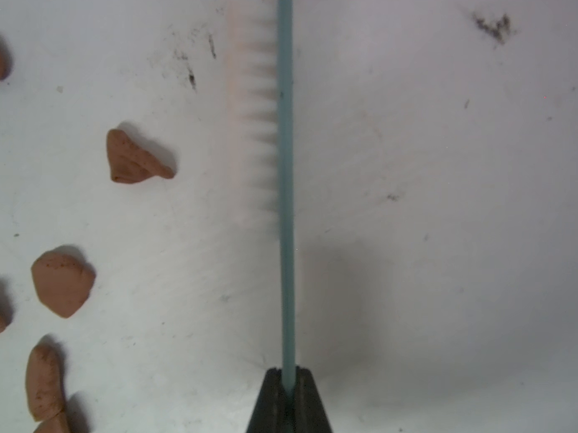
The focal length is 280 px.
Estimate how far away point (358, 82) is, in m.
0.10
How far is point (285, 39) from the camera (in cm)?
9.7
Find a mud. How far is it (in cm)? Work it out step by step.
Pixel: (62, 282)
Opposite edges: (36, 260), (85, 300)
Apparent span = sqrt((85 - 36)^2 + (300 - 260)^2) = 63 px
Physical span ≈ 2.6 cm
Distance from the camera = focal length * physical span / apparent span = 280 * 2.6 / 63 = 11.6 cm
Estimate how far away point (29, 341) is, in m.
0.12
